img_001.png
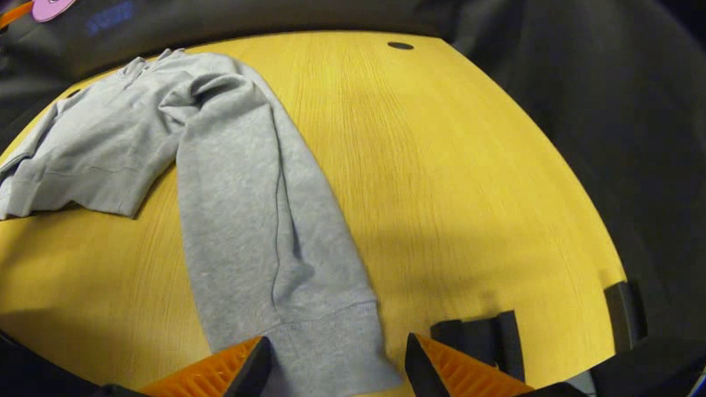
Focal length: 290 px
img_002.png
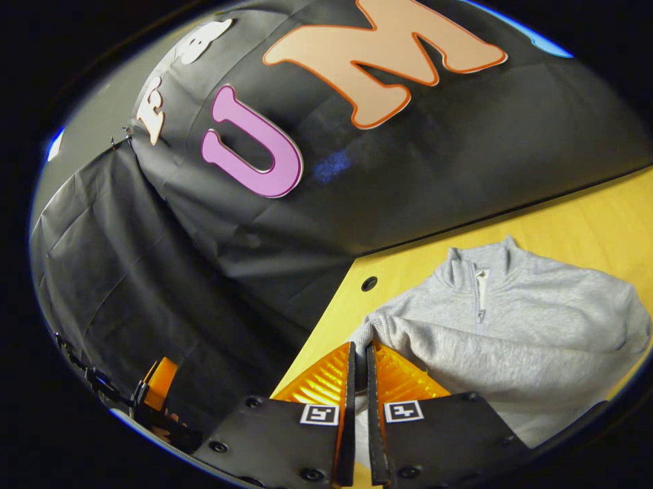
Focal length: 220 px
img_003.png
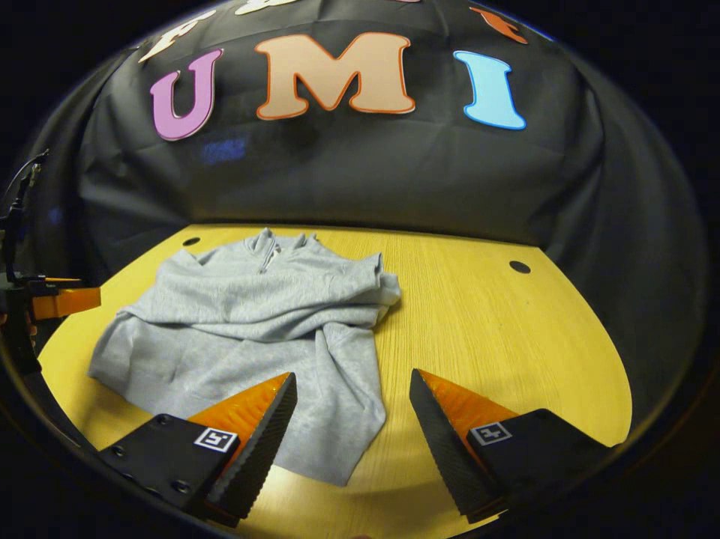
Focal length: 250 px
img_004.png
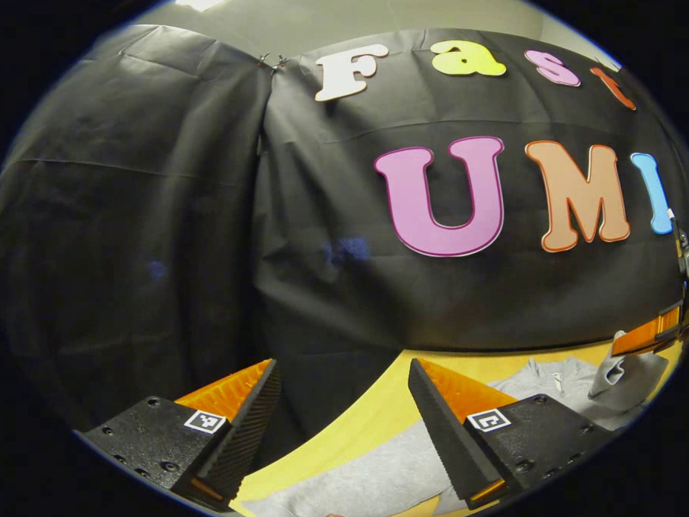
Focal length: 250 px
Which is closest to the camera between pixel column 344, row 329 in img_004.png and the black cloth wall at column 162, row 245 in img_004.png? the black cloth wall at column 162, row 245 in img_004.png
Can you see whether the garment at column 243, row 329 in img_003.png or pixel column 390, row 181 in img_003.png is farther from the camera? pixel column 390, row 181 in img_003.png
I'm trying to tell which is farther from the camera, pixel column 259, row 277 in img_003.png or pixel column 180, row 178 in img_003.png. pixel column 180, row 178 in img_003.png
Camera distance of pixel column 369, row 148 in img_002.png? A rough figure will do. ~0.39 m
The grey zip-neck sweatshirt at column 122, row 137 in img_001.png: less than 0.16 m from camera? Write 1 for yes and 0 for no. 0
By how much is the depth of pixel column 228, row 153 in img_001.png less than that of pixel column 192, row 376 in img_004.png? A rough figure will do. 0.18 m
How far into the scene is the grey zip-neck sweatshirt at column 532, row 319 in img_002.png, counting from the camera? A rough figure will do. ~0.17 m
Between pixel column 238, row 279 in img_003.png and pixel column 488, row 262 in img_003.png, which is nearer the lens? pixel column 238, row 279 in img_003.png
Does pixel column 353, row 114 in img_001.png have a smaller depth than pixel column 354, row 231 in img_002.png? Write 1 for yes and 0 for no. 1
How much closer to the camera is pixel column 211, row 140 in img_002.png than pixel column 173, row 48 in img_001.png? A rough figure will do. 0.09 m
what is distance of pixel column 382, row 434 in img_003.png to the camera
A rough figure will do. ~0.18 m
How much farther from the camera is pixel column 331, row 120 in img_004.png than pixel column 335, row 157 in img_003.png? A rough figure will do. 0.11 m
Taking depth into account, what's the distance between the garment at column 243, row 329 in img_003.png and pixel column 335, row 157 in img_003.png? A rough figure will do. ~0.47 m
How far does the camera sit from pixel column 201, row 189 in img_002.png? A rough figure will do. ~0.58 m
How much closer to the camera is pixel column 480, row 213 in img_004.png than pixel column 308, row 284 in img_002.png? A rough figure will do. 0.25 m
